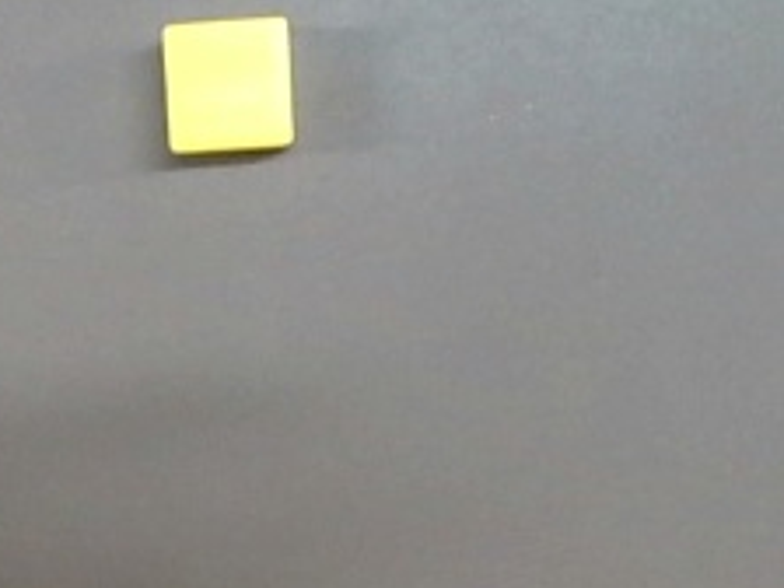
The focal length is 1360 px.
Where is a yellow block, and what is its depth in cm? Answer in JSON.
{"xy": [222, 64], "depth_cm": 54.6}
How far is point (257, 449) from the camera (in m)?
0.618
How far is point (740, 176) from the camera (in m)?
0.578
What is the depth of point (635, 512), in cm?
61.7
